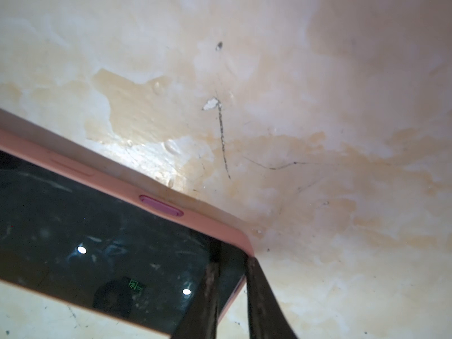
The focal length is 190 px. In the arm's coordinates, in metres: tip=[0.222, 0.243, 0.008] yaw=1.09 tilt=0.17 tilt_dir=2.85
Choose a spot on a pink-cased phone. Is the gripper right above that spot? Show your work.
Pink-cased phone: pixel (21, 150)
Going straight down, the gripper lands at: (228, 267)
Offset right in the image ≈ -0.087 m
Offset up in the image ≈ 0.056 m
Image right, in the arm's axes = (cos(yaw), sin(yaw)) = (cos(1.09), sin(1.09)) = (0.462, 0.887)
Image up, in the arm's axes = (-sin(yaw), cos(yaw)) = (-0.887, 0.462)
Move = offset right · image right + offset up · image up = -0.087 · (0.462, 0.887) + 0.056 · (-0.887, 0.462) = (-0.090, -0.051) m
Goal = tip + move = (0.222, 0.243) + (-0.090, -0.051) = (0.132, 0.192) m
Length of the move = √((-0.090)² + (-0.051)²) = 0.103 m
Lined up (within 0.02 m)? 0.103 ≥ 0.02, so no
